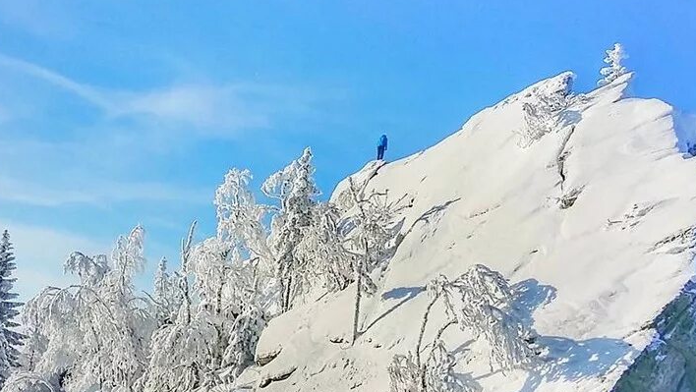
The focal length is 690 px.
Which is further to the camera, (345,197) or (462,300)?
(345,197)

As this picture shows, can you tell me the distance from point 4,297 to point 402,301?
67.1 feet

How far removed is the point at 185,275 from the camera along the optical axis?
2649 centimetres

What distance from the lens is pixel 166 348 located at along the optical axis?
2277 centimetres

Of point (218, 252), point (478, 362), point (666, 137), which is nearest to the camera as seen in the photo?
point (478, 362)

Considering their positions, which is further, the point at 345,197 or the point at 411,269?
the point at 345,197

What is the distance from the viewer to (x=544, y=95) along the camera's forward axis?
26362mm

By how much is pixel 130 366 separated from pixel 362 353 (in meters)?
9.85

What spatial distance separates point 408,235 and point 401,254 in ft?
3.26

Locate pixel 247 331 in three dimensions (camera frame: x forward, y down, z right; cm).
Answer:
(2352, 471, -350)

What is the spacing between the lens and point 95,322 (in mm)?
24926

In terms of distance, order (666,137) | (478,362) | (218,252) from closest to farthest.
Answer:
(478,362) < (666,137) < (218,252)

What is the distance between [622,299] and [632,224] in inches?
107

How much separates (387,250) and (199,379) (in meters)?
7.90

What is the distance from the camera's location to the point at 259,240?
85.2 ft

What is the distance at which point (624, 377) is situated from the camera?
1516cm

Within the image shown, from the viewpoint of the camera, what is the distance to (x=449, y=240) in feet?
74.7

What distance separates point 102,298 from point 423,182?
1314 cm

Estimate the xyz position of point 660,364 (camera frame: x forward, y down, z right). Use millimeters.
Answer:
(15843, 3851, 7124)

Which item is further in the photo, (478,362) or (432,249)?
(432,249)

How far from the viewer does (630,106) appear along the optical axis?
2420cm

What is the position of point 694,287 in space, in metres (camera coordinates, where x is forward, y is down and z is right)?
(16.49, 2.17, 8.18)

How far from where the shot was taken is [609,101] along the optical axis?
25.4 m
